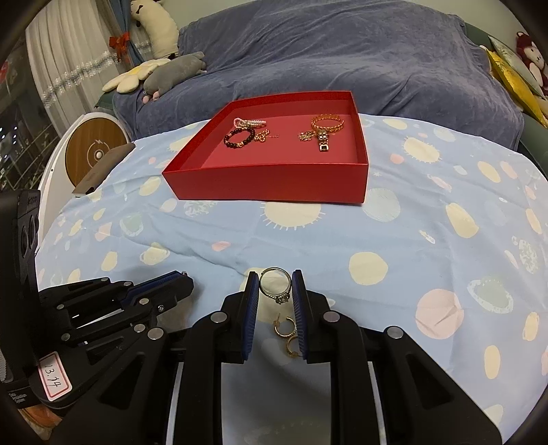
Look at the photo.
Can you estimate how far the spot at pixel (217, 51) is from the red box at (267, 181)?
Approximately 144.6 centimetres.
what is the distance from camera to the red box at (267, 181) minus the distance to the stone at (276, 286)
That's about 8.6 centimetres.
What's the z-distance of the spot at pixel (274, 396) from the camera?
11.3 centimetres, roughly.
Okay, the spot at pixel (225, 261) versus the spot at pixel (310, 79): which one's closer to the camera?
The spot at pixel (225, 261) is closer to the camera.
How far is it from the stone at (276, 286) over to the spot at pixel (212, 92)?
~95.4 centimetres
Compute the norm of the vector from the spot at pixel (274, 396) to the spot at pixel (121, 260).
I get 24.3 centimetres.
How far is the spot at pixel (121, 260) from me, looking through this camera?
22.2 centimetres or so.
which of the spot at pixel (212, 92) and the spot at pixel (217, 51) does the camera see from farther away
It's the spot at pixel (217, 51).
